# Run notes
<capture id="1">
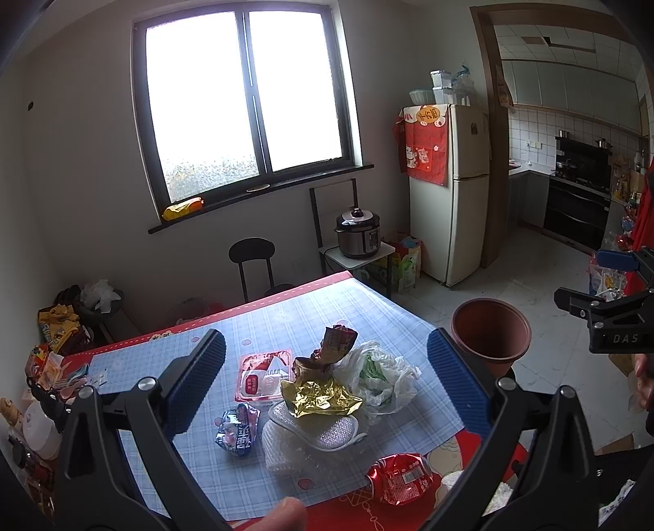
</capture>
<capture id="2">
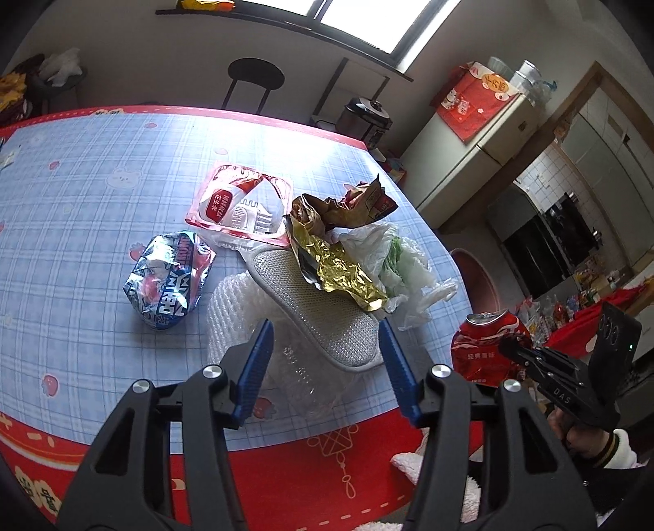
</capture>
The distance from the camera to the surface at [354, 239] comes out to 36.3 cm.
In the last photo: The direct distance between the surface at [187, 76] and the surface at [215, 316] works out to 128.7 cm.
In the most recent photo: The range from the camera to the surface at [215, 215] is 28.1 cm.
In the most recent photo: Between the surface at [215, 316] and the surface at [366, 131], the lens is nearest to the surface at [215, 316].
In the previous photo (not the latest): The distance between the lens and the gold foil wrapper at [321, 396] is 41.7 cm.
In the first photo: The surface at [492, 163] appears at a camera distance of 155.4 cm.
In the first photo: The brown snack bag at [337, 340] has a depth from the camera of 49.0 cm.
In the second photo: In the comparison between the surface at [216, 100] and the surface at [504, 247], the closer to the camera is the surface at [216, 100].
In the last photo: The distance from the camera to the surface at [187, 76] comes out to 83.9 cm.
